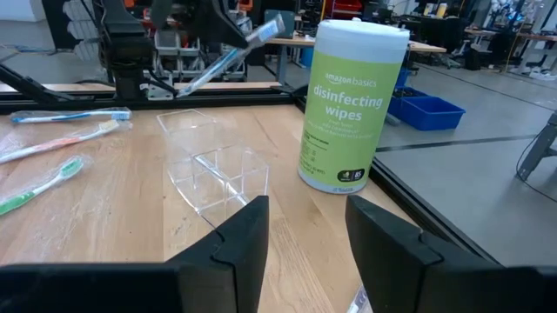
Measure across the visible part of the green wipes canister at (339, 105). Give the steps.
Actual span ≈ 9.7 cm
Edge pixels: (307, 99), (385, 114)
Apparent span = √((385 − 307)² + (114 − 99)²) = 79 px
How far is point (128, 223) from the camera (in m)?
0.31
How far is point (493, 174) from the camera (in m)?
2.21
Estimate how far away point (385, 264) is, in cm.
7.5
